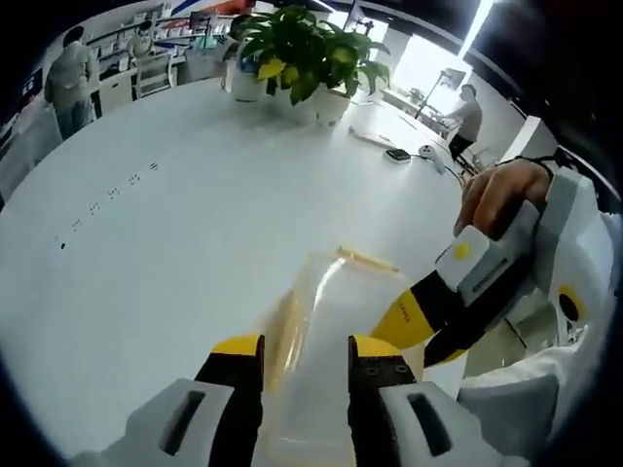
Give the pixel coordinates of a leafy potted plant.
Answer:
(302, 49)

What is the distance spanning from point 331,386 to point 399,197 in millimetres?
356

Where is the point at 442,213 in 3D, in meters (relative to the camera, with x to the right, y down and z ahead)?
(0.310, -0.063, 0.408)

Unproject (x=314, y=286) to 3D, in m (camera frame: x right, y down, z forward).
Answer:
(0.005, 0.050, 0.222)

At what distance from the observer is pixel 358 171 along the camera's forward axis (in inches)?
15.42

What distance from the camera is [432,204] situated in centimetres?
41.3

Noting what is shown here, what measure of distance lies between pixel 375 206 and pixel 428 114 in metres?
3.536

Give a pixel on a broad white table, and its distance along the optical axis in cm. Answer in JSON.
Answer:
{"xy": [195, 214], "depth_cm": 23.3}

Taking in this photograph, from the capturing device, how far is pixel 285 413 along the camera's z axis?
5.36 inches

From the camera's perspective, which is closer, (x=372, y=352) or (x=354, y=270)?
(x=372, y=352)

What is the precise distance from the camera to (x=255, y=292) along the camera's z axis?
201 mm

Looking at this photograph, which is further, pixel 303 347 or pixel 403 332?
pixel 303 347

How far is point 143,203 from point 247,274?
189 millimetres

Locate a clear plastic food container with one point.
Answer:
[326, 331]

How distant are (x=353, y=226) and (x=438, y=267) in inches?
8.08

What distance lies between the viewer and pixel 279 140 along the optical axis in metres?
0.387

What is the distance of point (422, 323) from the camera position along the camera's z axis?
0.307 feet

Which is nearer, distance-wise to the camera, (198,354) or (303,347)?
(198,354)

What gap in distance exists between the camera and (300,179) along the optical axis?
0.325 metres

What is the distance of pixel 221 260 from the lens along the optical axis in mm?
209
